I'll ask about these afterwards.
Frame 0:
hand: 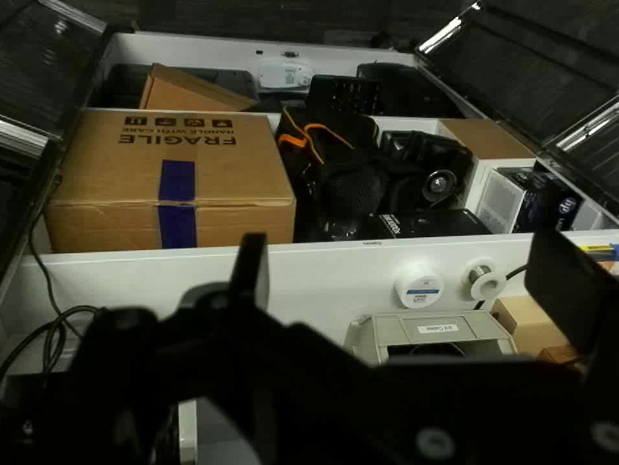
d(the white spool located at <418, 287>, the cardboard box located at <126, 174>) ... 0.447 m
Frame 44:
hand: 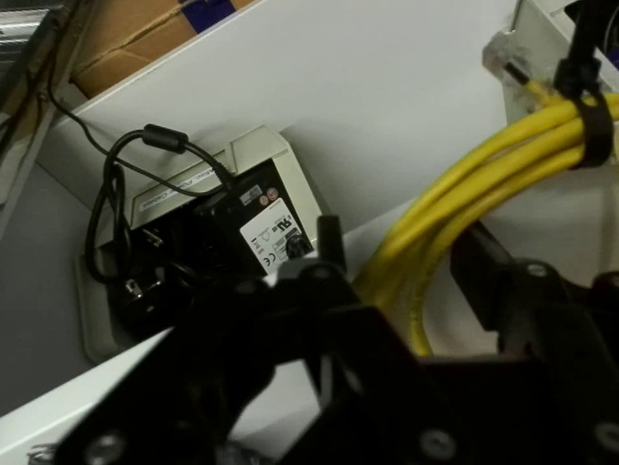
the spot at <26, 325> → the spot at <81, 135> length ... 0.185 m
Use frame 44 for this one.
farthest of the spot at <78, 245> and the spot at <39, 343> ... the spot at <78, 245>
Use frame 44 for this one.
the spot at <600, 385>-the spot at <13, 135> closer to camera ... the spot at <600, 385>
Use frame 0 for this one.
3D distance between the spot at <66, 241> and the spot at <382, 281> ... 0.427 m
